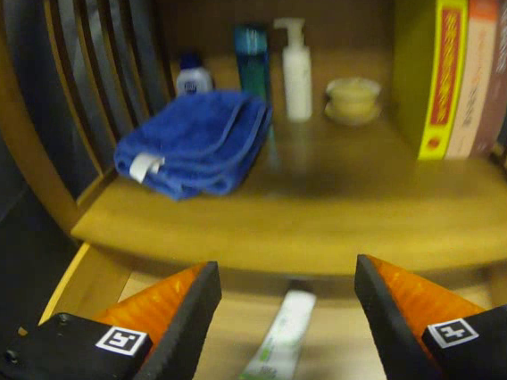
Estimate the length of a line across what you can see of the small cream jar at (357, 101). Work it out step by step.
Real size ≈ 8.5 cm
Edges: (325, 101), (379, 101)
Size in pixels = 379 − 325 = 54 px
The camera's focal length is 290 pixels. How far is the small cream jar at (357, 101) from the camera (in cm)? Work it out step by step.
Distance from the camera = focal length × real size ÷ size in pixels = 290 × 8.5 ÷ 54 = 45.6 cm
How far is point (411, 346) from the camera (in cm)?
6.2
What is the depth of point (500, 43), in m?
0.258
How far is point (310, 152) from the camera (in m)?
0.401
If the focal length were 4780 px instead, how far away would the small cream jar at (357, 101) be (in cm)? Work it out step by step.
Distance from the camera = focal length × real size ÷ size in pixels = 4780 × 8.5 ÷ 54 = 752.4 cm
